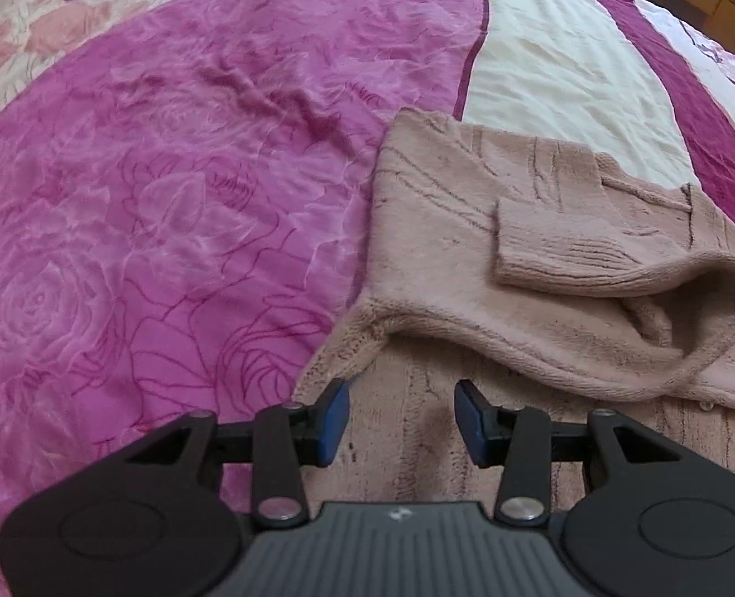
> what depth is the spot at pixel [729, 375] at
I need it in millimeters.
193
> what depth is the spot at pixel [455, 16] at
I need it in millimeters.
433
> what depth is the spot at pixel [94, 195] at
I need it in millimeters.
222
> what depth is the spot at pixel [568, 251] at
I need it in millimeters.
210
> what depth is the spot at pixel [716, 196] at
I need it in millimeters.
335
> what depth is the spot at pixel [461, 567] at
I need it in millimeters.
48
